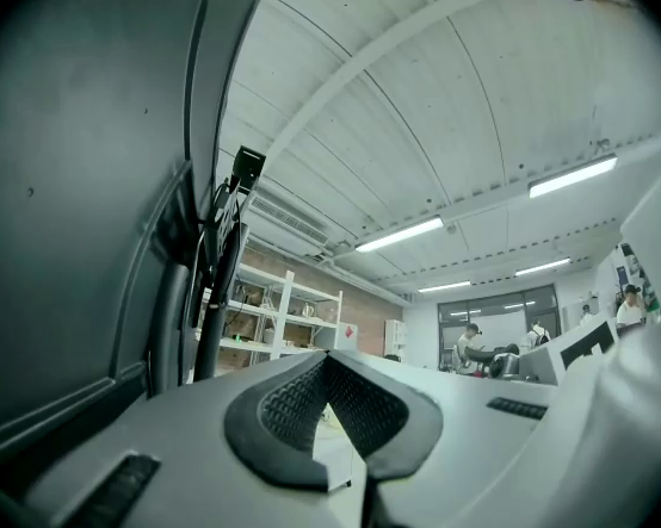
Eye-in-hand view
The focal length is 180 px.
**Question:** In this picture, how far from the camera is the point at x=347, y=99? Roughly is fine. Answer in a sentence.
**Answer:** The point at x=347, y=99 appears at a camera distance of 114 cm.

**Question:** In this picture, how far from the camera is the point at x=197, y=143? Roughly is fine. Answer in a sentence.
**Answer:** The point at x=197, y=143 appears at a camera distance of 23 cm.

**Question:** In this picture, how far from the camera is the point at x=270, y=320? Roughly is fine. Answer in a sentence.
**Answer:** The point at x=270, y=320 appears at a camera distance of 254 cm.

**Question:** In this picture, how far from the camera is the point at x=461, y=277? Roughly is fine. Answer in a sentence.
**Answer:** The point at x=461, y=277 appears at a camera distance of 405 cm.

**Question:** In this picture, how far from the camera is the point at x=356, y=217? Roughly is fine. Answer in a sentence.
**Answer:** The point at x=356, y=217 appears at a camera distance of 254 cm.

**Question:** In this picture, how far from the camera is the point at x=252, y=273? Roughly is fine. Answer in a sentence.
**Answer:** The point at x=252, y=273 appears at a camera distance of 200 cm.

